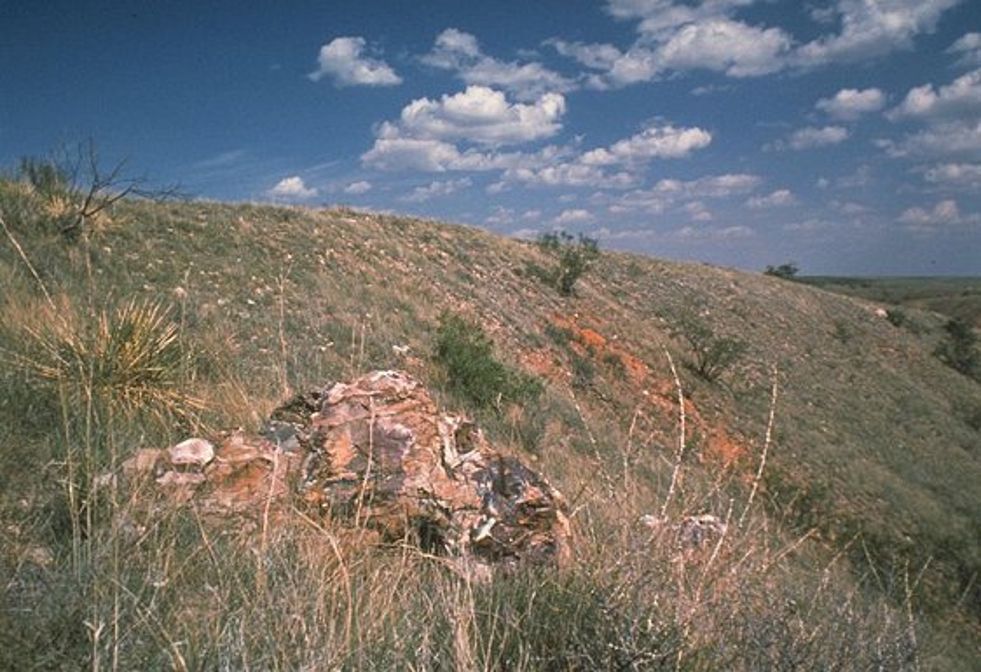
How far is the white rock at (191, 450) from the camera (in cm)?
310.2
